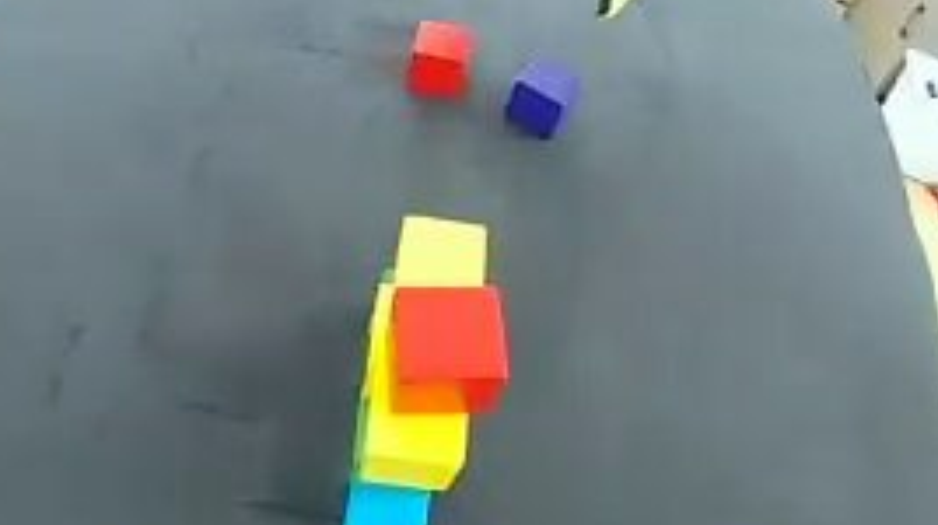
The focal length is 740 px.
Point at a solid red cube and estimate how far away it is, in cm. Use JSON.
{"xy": [449, 334], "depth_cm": 21.4}
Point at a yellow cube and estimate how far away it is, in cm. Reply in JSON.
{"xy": [442, 250], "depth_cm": 26.2}
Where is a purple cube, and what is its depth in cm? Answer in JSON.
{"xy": [544, 92], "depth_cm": 39.3}
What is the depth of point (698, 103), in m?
0.460
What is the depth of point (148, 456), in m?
0.295
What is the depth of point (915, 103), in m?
1.536
